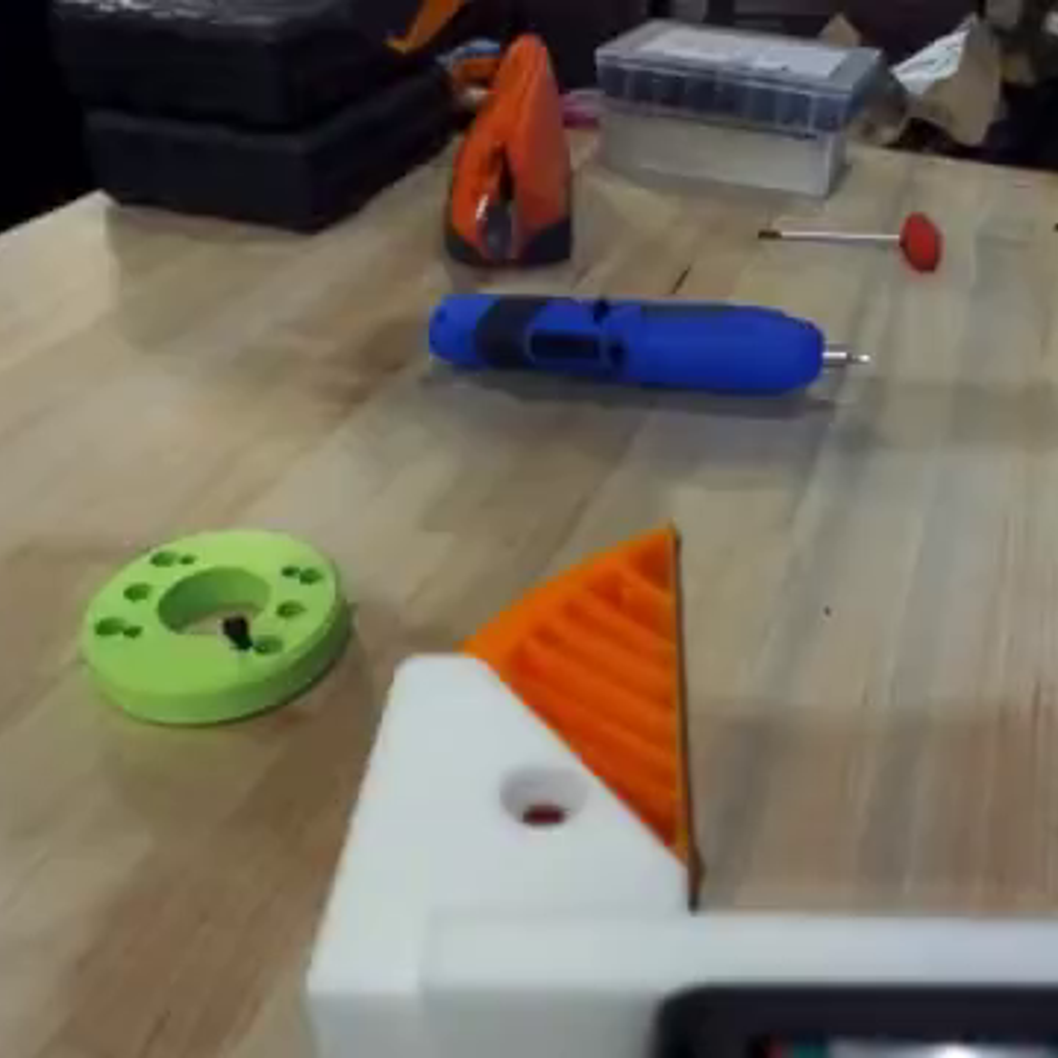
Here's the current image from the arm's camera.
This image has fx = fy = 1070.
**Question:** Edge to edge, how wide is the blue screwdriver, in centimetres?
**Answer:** To grasp the blue screwdriver, the gripper must open about 4.0 centimeters.

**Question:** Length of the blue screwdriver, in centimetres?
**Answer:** Physically, the blue screwdriver is about 23.0 centimeters in length.

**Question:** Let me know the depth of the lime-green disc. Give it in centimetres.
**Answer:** Along the camera's viewing axis, the lime-green disc is 35.7 centimeters out.

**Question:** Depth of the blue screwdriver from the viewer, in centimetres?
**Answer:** The camera is separated from the blue screwdriver by 53.8 centimeters.

